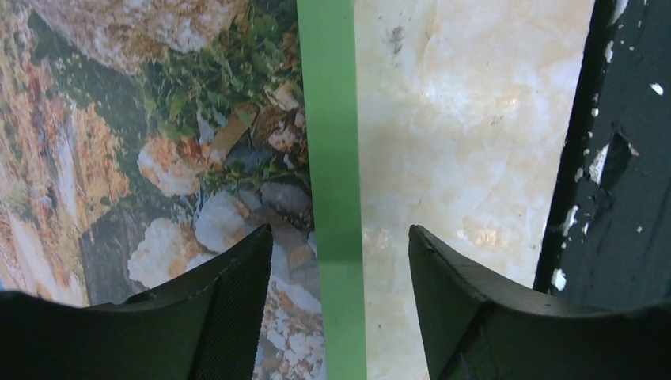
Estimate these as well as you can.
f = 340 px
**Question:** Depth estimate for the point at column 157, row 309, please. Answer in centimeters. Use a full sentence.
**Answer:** The estimated depth of the point at column 157, row 309 from the camera is 6.0 cm.

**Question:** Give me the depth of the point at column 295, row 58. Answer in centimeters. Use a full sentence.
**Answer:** The point at column 295, row 58 appears at a camera distance of 13.6 cm.

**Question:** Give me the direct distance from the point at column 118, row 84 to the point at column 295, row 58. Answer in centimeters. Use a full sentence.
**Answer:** Measured in 3D, the distance from the point at column 118, row 84 to the point at column 295, row 58 is 7.8 cm.

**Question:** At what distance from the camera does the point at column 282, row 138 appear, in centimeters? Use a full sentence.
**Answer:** The camera is separated from the point at column 282, row 138 by 14.8 cm.

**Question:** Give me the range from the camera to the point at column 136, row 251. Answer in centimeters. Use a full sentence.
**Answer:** The point at column 136, row 251 has a depth from the camera of 17.1 cm.

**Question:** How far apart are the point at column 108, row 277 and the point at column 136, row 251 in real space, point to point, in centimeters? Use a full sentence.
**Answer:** Taking depth into account, the point at column 108, row 277 and the point at column 136, row 251 are 2.5 cm apart.

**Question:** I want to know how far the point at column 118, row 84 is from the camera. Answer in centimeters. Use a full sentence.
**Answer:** The point at column 118, row 84 sits 14.4 cm from the camera.

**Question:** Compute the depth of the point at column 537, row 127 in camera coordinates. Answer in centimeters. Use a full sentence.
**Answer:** The z-distance from the camera to the point at column 537, row 127 is 15.1 cm.

